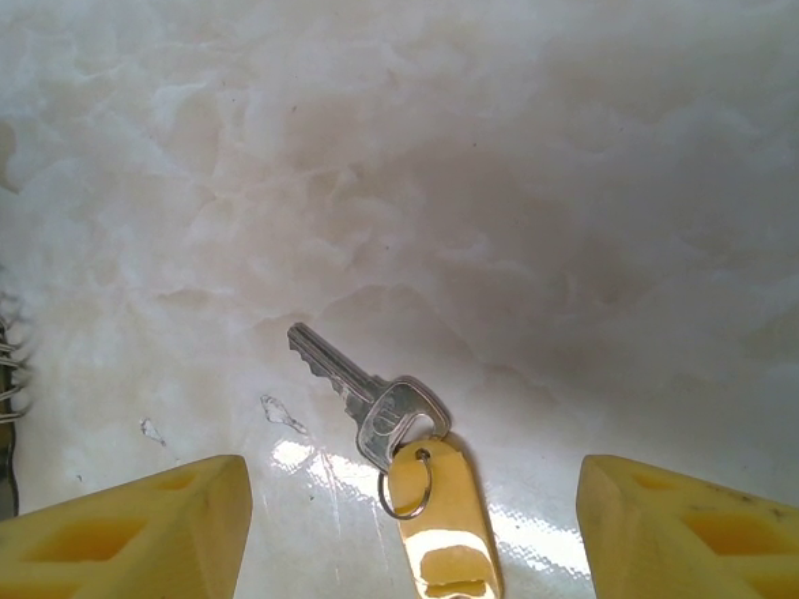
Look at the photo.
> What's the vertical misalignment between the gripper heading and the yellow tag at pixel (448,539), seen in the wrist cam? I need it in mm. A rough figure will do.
Down by 44 mm
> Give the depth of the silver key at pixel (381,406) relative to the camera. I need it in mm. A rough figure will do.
Around 143 mm
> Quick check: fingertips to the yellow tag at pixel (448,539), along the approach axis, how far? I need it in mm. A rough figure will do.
Around 23 mm
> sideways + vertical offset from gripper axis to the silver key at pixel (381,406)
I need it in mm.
Left by 8 mm, down by 20 mm
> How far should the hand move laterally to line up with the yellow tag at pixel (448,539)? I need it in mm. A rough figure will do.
Right by 9 mm
